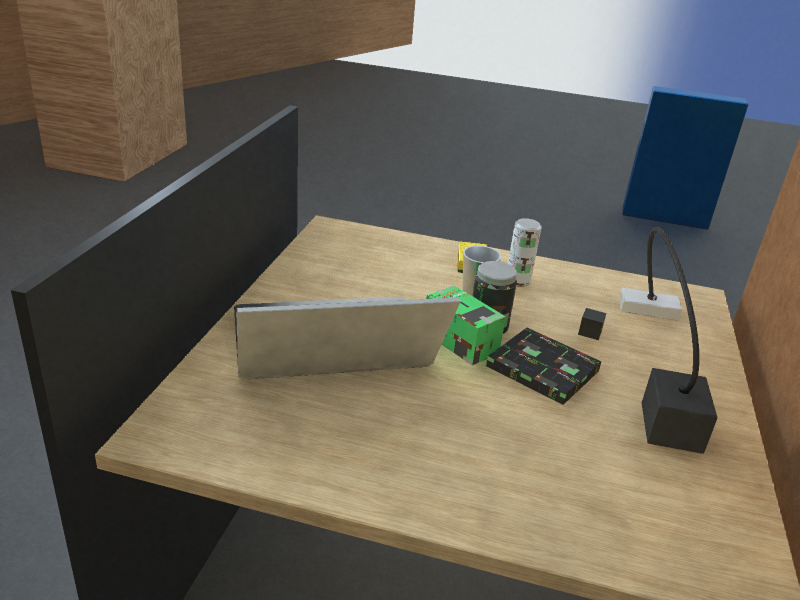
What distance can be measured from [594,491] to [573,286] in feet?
1.966

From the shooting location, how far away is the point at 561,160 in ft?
13.666

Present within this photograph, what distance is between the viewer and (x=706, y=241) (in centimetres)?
335.2

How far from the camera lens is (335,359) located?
1171 mm

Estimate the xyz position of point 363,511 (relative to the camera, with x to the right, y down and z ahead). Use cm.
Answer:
(-4.8, 27.6, 95.8)

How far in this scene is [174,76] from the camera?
3653mm

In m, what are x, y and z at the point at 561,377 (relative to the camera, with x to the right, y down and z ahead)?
(0.266, 0.128, 1.212)

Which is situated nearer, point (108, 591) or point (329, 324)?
point (329, 324)

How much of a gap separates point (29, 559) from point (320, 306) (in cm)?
105.6

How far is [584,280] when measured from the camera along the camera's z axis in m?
1.563

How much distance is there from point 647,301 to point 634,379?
245 millimetres

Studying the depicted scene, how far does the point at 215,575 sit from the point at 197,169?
893 mm

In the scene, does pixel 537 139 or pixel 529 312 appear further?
pixel 537 139

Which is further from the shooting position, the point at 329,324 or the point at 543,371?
the point at 543,371

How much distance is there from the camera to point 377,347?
115.9 centimetres

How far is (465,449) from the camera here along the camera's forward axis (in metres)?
1.076

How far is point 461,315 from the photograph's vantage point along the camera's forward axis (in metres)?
1.251

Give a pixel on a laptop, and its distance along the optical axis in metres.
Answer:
[339,335], 1.106 metres
